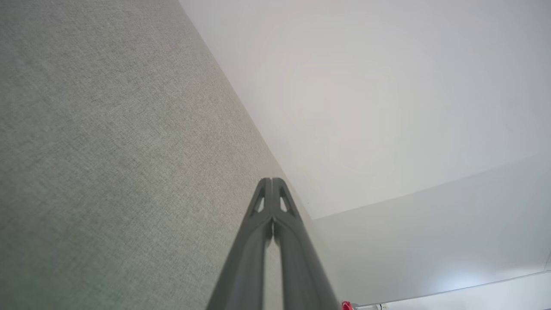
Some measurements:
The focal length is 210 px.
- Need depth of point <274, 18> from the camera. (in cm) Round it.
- Point <274, 18> is at a depth of 52 cm.
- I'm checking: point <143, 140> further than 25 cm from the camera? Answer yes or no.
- no
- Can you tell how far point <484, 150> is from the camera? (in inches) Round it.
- From the lens, point <484, 150> is about 24 in away.
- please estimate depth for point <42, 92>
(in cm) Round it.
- Point <42, 92> appears at a camera distance of 12 cm.
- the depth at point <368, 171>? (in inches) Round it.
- The camera is separated from point <368, 171> by 28 in.
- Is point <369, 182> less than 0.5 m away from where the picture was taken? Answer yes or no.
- no
